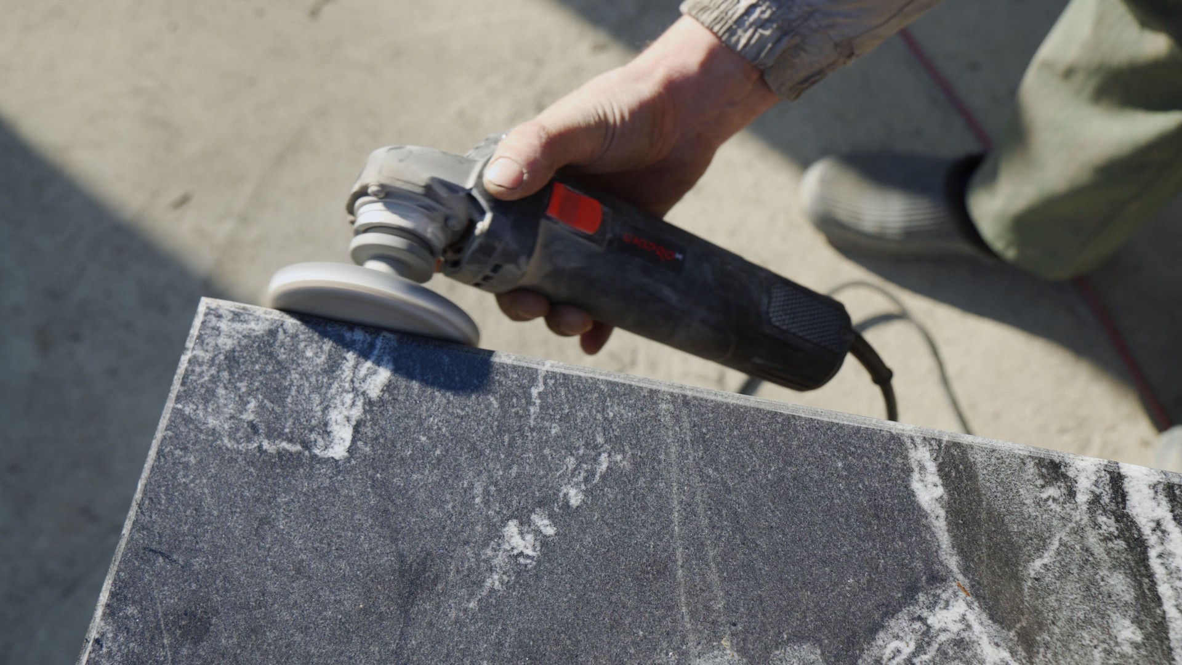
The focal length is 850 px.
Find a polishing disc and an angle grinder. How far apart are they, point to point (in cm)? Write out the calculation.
Polishing disc: at (370, 300), depth ≈ 42.7 cm
Angle grinder: at (564, 270), depth ≈ 53.5 cm
Offset across the image ≈ 9.7 cm
Depth offset = 53.5 − 42.7 = 10.8 cm
Straight-line distance = √(offset across the image² + depth offset²) = √(9.7² + 10.8²) = 14.5 cm
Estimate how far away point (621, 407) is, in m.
0.436
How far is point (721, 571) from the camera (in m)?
0.415
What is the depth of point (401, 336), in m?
0.445
